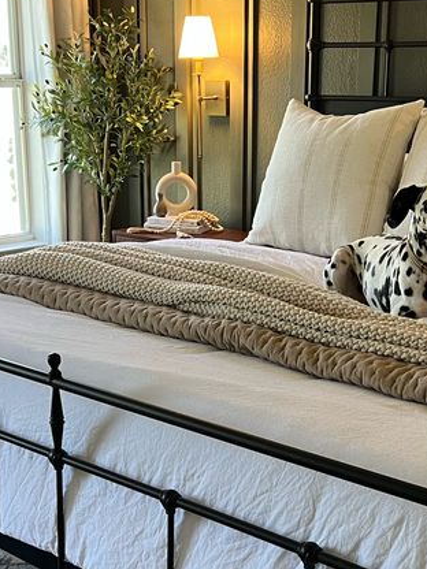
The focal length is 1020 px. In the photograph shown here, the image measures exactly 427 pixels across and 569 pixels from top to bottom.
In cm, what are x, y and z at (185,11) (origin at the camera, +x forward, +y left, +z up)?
(472, 12, 122)

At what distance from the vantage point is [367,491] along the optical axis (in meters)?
1.60

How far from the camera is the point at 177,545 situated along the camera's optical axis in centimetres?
186

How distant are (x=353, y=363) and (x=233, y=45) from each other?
9.32ft

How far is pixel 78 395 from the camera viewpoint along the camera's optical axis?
2.03 metres

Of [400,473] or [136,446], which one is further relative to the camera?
[136,446]

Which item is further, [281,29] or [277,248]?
[281,29]

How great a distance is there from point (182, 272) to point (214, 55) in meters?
2.02

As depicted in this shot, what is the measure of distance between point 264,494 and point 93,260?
1.15 meters

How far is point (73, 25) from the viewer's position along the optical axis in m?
4.92

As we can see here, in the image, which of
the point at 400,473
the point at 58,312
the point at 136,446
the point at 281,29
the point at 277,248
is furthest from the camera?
the point at 281,29

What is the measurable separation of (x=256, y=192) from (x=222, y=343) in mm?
2438

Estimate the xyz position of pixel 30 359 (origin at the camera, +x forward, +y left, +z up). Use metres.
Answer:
(2.26, 0.41, -0.17)

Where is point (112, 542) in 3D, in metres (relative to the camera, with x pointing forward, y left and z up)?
(1.99, 0.20, -0.51)

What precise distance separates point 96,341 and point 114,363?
0.18 m

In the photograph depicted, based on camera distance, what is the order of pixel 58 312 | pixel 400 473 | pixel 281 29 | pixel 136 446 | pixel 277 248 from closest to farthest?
1. pixel 400 473
2. pixel 136 446
3. pixel 58 312
4. pixel 277 248
5. pixel 281 29

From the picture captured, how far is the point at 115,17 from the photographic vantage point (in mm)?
5013

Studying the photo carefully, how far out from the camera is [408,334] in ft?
6.82

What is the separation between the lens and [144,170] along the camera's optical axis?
16.5 ft

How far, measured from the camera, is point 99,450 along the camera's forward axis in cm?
203

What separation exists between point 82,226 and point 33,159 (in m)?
0.40

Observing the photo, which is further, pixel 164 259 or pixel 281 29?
pixel 281 29

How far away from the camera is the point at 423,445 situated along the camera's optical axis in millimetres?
1661
